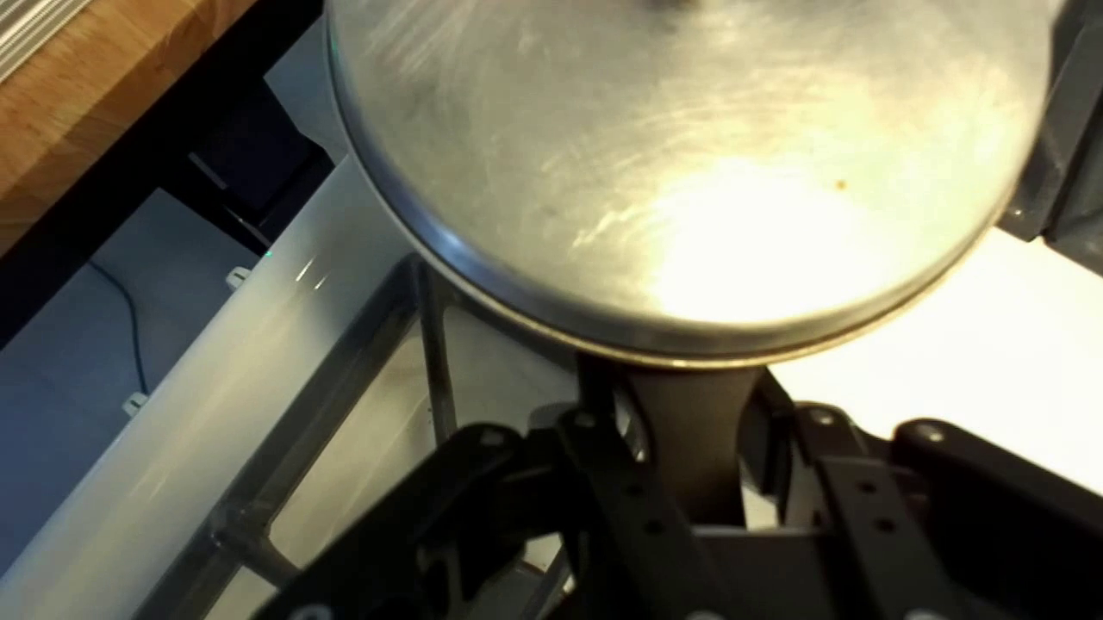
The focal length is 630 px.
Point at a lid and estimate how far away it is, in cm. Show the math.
Position in the image: (694, 175)
Edges: (374, 182), (1014, 182)
Span in the image = 1014 - 374 = 640 px
Real span: about 12.1 cm
Distance = focal length * real span / span in the image = 630 * 12.1 / 640 = 11.9 cm
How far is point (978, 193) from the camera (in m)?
0.12
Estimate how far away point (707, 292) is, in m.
0.11
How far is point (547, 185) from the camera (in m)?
0.12
